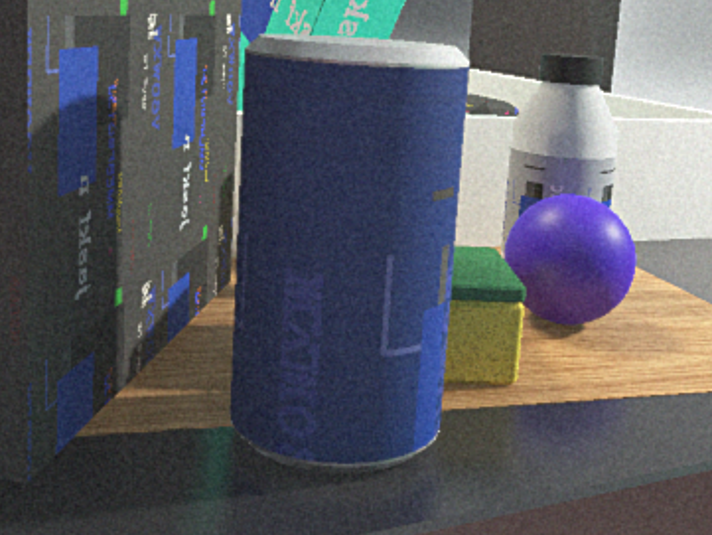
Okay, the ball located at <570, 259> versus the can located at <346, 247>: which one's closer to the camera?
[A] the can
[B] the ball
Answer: A
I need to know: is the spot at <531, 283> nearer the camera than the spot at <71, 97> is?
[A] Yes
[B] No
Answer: B
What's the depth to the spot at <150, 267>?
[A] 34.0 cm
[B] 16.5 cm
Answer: A
